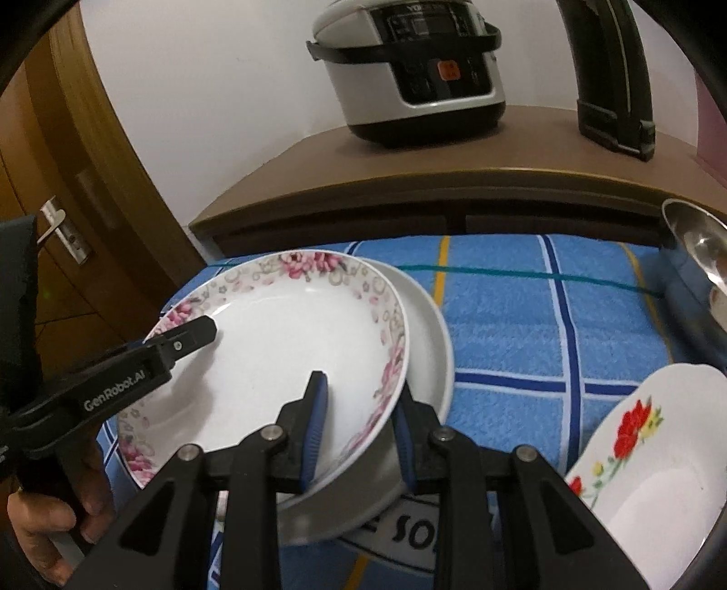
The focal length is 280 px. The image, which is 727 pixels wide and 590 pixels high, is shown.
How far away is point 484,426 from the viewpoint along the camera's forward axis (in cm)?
10.8

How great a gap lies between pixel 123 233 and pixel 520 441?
0.49m

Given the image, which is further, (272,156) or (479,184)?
(272,156)

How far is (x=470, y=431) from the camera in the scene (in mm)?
109

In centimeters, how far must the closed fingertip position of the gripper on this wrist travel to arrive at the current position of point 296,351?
5.0

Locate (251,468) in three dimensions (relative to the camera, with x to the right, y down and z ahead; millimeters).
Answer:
(-28, 43, 63)

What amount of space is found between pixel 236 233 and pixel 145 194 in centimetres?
15.4

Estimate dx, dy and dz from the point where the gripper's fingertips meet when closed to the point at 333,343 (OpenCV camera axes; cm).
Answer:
(-1.3, -1.8, 2.6)

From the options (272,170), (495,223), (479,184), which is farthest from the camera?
(272,170)

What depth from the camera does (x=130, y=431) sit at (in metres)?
0.12

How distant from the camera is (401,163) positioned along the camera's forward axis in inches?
9.22

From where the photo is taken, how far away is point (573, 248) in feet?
0.51

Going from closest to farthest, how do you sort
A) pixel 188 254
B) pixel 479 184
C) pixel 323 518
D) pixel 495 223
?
1. pixel 323 518
2. pixel 479 184
3. pixel 495 223
4. pixel 188 254

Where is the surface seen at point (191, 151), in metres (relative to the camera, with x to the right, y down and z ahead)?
(-0.262, -0.256, 0.337)

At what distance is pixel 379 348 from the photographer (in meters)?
0.14

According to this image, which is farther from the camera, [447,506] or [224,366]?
[224,366]

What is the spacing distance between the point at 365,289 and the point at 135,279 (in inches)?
20.15

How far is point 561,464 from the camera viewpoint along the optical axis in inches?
3.20

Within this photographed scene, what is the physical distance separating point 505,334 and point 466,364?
0.092ft

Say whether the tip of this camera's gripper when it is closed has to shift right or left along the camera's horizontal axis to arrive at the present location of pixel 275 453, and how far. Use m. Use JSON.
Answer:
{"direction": "left", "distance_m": 0.025}

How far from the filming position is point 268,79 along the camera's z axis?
0.43 m

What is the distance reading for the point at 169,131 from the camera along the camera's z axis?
28.8 centimetres

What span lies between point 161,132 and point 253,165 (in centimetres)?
20.8

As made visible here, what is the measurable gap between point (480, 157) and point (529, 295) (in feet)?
0.46

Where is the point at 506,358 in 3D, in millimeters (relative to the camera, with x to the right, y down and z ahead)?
(78, 25, 126)

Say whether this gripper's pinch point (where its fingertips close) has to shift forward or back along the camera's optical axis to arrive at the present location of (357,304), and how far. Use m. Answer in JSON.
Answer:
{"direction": "forward", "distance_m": 0.033}

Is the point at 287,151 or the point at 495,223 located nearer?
the point at 495,223
